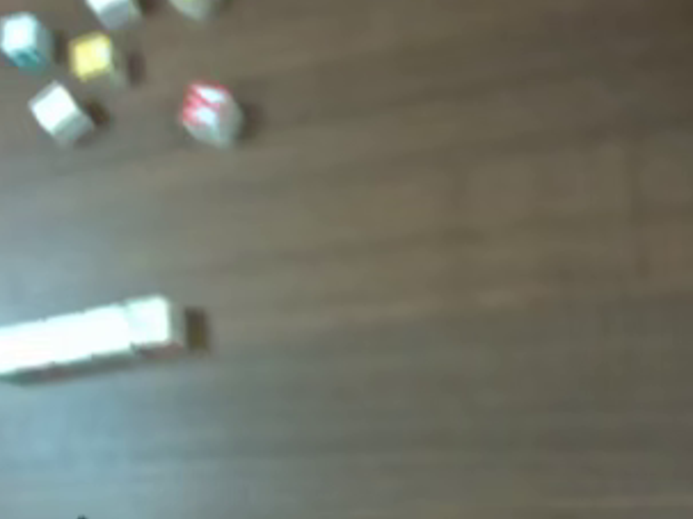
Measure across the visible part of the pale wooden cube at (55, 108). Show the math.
Physical size ≈ 4.7 cm
Opposite edges: (40, 92), (81, 138)
Size in pixels = √((81 − 40)² + (138 − 92)²) = 62 px
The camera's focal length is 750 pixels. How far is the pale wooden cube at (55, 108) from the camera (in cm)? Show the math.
Distance from the camera = focal length × physical size ÷ size in pixels = 750 × 4.7 ÷ 62 = 56.9 cm
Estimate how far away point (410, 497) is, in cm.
44.6
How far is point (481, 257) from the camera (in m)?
0.473
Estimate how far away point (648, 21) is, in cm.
48.2
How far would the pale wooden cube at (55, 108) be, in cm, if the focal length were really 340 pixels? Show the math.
Distance from the camera = focal length × physical size ÷ size in pixels = 340 × 4.7 ÷ 62 = 25.8 cm
